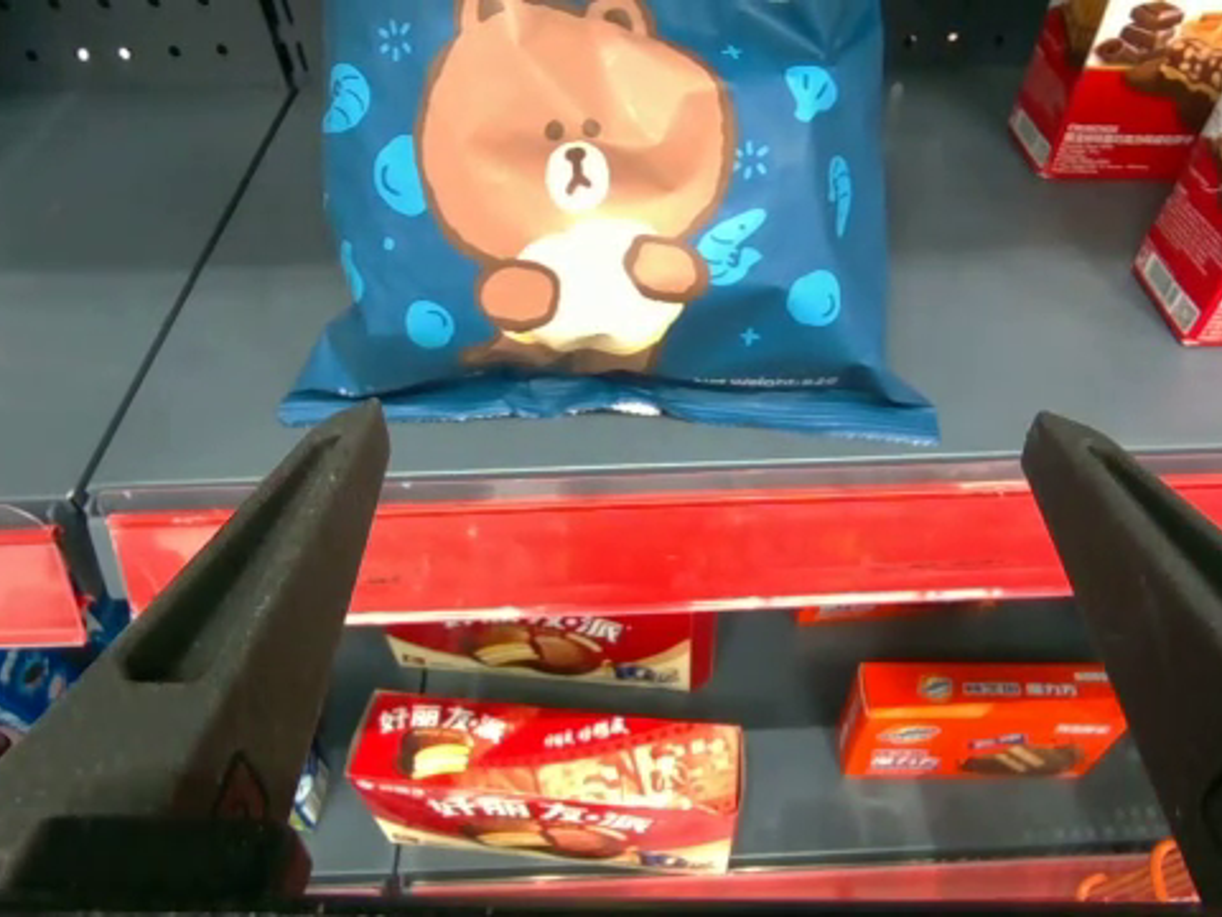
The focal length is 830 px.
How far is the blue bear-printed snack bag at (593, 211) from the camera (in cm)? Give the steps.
Real size ≈ 16.7 cm
Endpoints: (326, 203), (883, 221)
Size in the image = sqrt((883 - 326)^2 + (221 - 203)^2) = 557 px
Depth = focal length * real size / size in the image = 830 * 16.7 / 557 = 24.9 cm
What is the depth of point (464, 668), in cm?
66.6
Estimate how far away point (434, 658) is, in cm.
66.4
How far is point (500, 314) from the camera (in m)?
0.244
